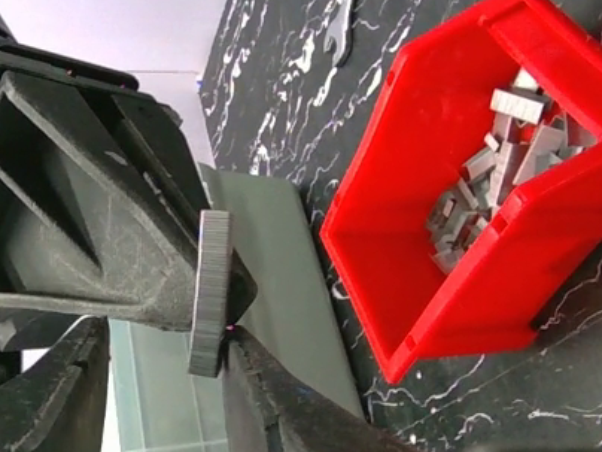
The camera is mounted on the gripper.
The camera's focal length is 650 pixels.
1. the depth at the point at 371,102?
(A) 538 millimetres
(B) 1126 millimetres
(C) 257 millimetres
(A)
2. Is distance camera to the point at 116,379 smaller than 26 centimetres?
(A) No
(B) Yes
(A)
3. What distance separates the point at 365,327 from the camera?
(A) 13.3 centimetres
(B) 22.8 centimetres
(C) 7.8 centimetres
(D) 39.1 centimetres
(D)
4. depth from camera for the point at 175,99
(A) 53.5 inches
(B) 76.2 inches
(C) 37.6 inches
(C)
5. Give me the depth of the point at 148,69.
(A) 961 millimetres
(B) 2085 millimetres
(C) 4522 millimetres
(A)
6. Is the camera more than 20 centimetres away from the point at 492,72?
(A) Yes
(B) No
(A)
